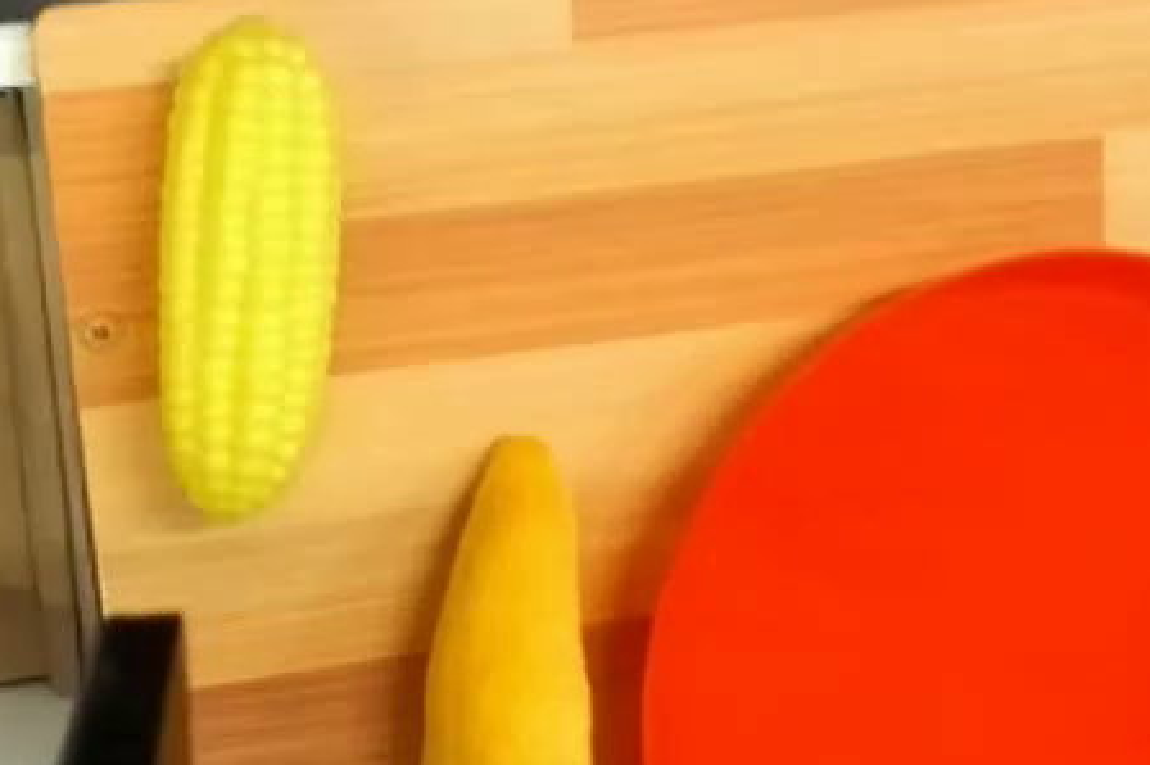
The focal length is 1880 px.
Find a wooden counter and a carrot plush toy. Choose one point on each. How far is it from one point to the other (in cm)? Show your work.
Wooden counter: at (707, 145), depth ~ 38.1 cm
Carrot plush toy: at (506, 712), depth ~ 36.7 cm
Offset across the image ~ 12.1 cm
Depth offset = 38.1 - 36.7 = 1.4 cm
Distance = sqrt(offset across the image**2 + depth offset**2) = sqrt(12.1**2 + 1.4**2) = 12.2 cm
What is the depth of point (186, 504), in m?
0.376
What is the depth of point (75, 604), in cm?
46.0
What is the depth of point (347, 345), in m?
0.373
